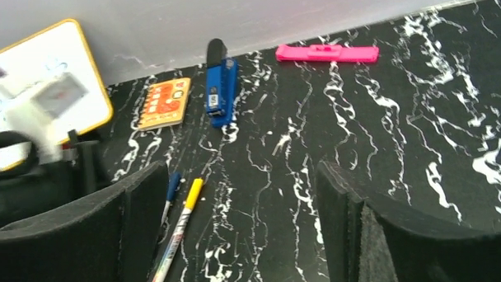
Prompt: If a crop box centered on the yellow cap at x=197, y=185 were slid until it was centered on the pink bar, would it slide right or left?
Response: Right

Prompt: To move the view from the yellow cap at x=197, y=185 over to the pink bar, should the frame pan right or left?
Response: Right

